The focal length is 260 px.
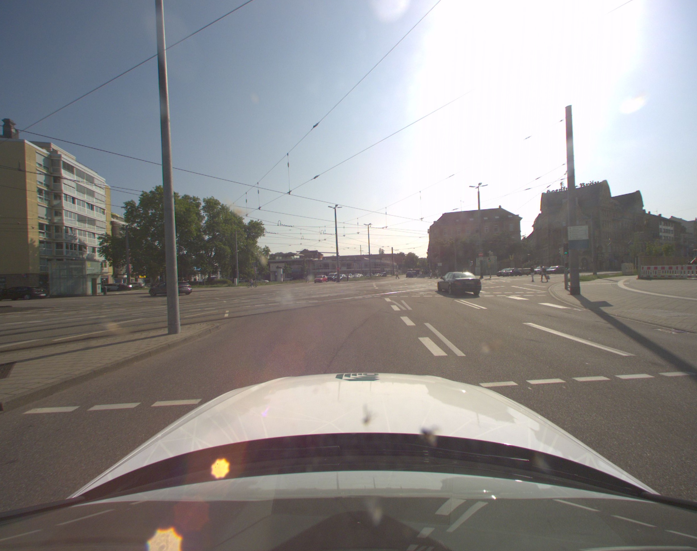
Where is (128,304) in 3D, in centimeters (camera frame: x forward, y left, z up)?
(1805, 1484, -197)

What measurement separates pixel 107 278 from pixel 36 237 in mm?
18466

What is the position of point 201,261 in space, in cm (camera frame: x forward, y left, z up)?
(5641, 3112, 290)

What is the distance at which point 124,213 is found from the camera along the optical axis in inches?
2068

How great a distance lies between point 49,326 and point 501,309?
16952 mm

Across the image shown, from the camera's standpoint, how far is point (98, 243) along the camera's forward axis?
53093 millimetres

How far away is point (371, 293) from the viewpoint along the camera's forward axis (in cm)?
1836

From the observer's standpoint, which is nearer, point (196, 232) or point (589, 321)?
point (589, 321)

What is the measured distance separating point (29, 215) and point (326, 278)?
46.4 meters

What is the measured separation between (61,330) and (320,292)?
15.5 metres

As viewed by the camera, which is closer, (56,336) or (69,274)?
(56,336)

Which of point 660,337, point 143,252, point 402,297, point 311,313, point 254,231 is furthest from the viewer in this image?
point 254,231

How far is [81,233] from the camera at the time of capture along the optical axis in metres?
48.7

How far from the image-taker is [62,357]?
4.96 meters

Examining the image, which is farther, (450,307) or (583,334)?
(450,307)

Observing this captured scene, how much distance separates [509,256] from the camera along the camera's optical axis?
69.6 metres

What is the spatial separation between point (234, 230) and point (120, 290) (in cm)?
2383

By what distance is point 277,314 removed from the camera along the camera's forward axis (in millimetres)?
10085

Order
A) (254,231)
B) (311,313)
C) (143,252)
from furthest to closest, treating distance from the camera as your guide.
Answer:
(254,231), (143,252), (311,313)

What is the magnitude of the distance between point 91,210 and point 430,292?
6636cm

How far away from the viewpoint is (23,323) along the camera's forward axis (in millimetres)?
10845

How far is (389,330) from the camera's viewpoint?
281 inches

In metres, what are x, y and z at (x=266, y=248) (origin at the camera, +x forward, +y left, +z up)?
(73.02, 22.74, 7.36)
